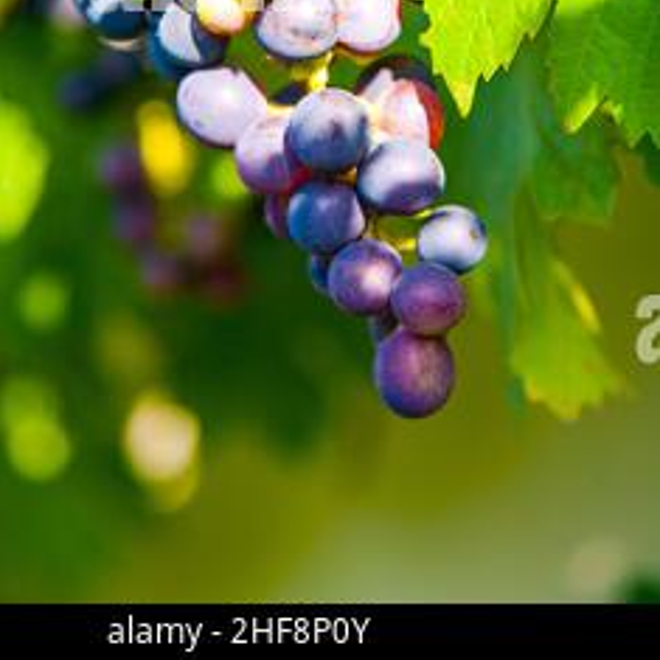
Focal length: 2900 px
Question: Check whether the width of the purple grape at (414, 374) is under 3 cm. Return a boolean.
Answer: True

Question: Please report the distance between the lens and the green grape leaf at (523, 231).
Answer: About 53 cm from the camera.

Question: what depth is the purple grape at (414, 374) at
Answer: Roughly 47 cm.

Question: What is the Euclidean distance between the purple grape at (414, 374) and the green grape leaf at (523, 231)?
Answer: Around 7 cm.

